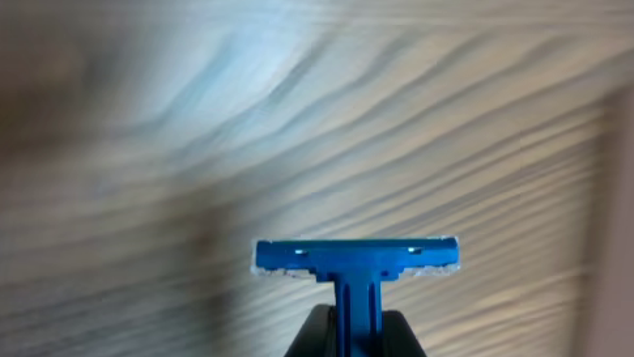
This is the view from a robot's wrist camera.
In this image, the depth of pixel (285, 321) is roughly 15.6 centimeters.
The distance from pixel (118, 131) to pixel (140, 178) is 1.5 centimeters.
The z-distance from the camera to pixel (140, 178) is 12.9 centimeters.
